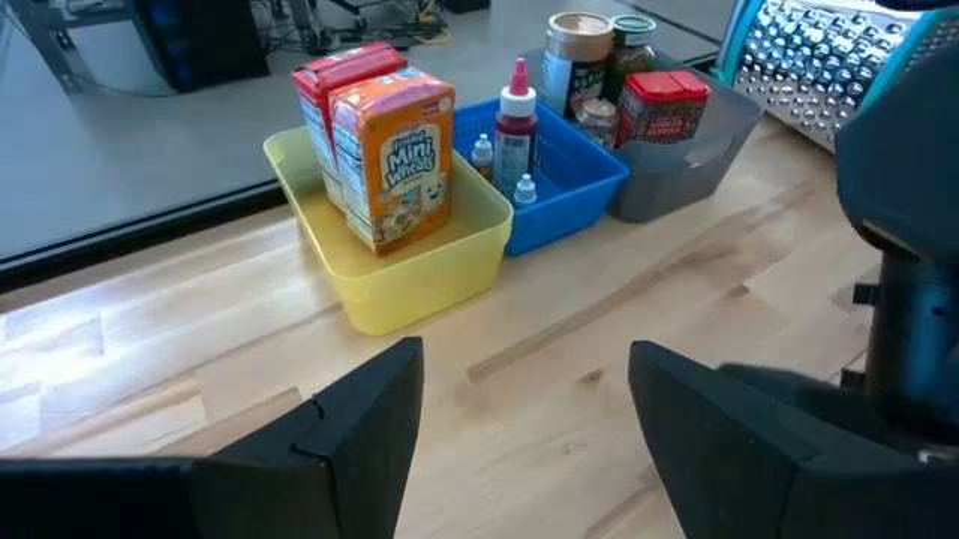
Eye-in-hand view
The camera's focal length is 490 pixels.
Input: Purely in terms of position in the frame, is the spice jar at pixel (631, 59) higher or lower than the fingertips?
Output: Higher
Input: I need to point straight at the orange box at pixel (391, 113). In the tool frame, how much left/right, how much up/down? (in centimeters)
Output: 6.9 cm left; 4.6 cm up
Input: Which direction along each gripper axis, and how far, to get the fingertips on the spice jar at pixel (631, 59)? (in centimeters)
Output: 12.5 cm right; 9.0 cm up; 39.1 cm forward
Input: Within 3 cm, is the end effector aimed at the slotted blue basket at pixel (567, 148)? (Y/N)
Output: N
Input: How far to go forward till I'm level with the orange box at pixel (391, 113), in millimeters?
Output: 222 mm
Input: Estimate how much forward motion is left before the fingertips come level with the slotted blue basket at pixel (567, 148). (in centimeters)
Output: 33.7 cm
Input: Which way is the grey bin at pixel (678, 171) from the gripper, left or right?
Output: Right
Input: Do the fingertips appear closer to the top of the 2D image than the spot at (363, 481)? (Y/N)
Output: Y
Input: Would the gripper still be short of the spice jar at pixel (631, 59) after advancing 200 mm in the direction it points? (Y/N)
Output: Y
